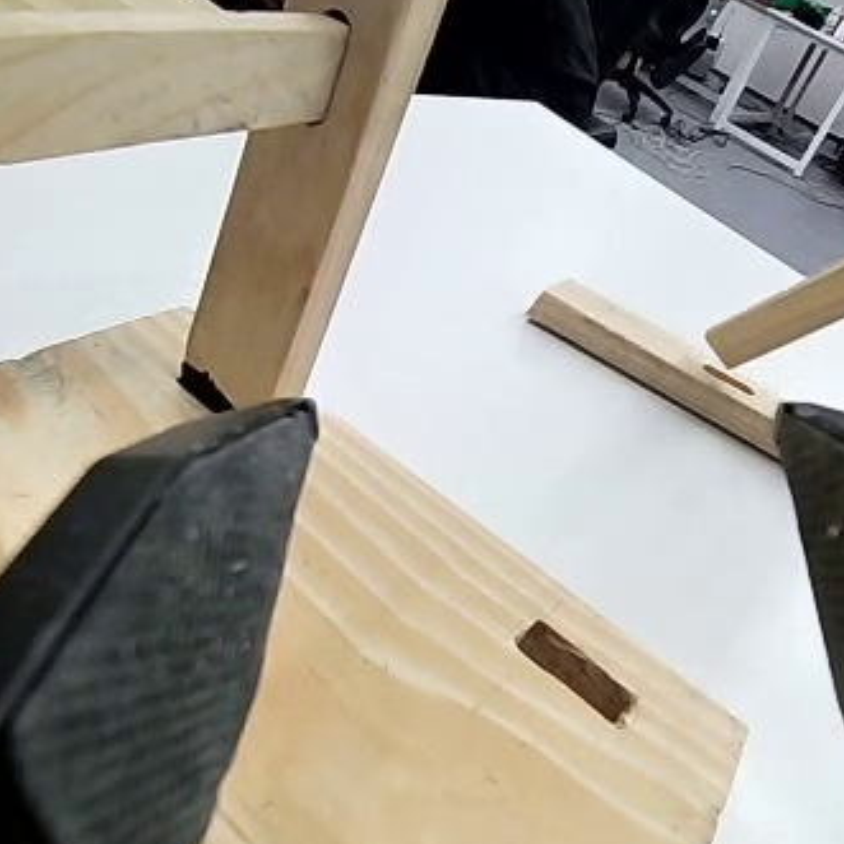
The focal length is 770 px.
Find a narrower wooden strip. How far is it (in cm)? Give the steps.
Position in the image: (11, 87)
Edge pixels: (84, 14), (102, 148)
Size in the image = √((102 - 84)² + (148 - 14)²) = 135 px
Actual size ≈ 2.5 cm
Depth = focal length · actual size / size in the image = 770 · 2.5 / 135 = 14.3 cm
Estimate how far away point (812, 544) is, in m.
0.09
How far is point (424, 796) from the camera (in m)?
0.18
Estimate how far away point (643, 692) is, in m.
0.23
